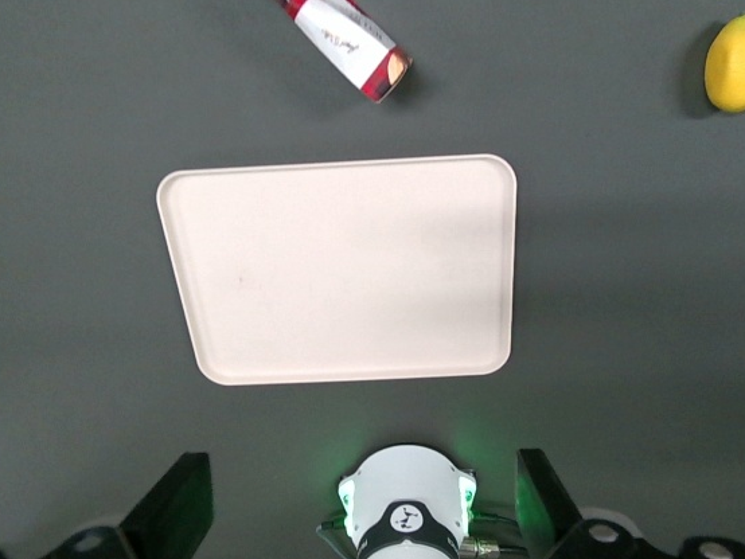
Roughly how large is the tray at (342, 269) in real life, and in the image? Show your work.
Actual size ≈ 37.1 cm
Edge pixels: (177, 281), (514, 263)
Apparent size = √((514 − 177)² + (281 − 263)²) = 337 px
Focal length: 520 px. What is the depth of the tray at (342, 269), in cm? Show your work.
Depth = focal length × actual size / apparent size = 520 × 37.1 / 337 = 57.2 cm
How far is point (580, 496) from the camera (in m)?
0.687
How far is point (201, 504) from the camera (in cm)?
14.0
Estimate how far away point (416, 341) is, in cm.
61.5
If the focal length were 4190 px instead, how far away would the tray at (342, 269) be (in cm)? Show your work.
Depth = focal length × actual size / apparent size = 4190 × 37.1 / 337 = 461.3 cm
